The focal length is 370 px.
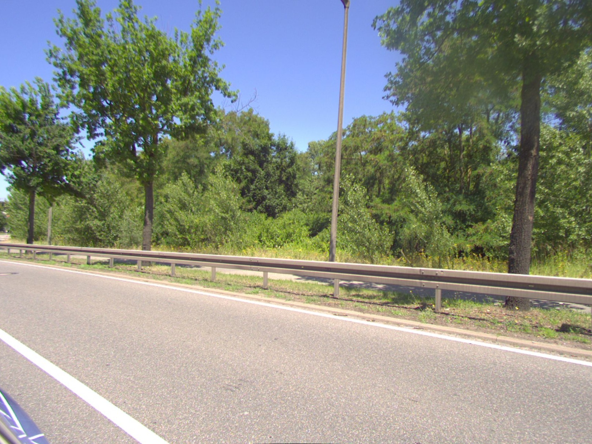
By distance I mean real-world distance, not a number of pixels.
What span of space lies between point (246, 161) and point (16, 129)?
14.9 m

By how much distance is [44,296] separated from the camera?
820 centimetres

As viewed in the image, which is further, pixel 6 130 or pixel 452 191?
pixel 6 130

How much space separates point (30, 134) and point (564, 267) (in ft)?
81.3

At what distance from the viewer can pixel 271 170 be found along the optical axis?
1206 inches

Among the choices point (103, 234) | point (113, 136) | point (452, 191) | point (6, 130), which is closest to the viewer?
point (113, 136)

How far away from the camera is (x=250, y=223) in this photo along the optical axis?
26896 mm

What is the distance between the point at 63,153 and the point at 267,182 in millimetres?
14415

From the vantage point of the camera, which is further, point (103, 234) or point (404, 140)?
point (103, 234)

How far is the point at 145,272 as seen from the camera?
1209cm

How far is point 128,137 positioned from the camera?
12.6m

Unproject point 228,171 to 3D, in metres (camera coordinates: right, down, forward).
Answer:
(-5.42, -3.95, 29.92)

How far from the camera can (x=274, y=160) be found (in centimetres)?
3276

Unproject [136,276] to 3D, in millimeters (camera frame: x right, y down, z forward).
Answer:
(-4750, 1575, 11043)

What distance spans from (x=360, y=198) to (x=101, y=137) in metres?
10.4

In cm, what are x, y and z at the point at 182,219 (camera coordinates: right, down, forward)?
(-757, -15, 2469)

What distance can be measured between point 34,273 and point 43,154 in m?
10.0

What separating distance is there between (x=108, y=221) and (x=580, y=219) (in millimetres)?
27807

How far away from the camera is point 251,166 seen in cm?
3012

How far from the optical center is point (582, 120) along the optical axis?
11.7 m

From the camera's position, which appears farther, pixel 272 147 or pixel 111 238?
pixel 272 147

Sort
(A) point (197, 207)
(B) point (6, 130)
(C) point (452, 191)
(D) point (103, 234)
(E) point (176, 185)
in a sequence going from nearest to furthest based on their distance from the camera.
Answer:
1. (C) point (452, 191)
2. (B) point (6, 130)
3. (A) point (197, 207)
4. (D) point (103, 234)
5. (E) point (176, 185)

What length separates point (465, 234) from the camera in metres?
17.7
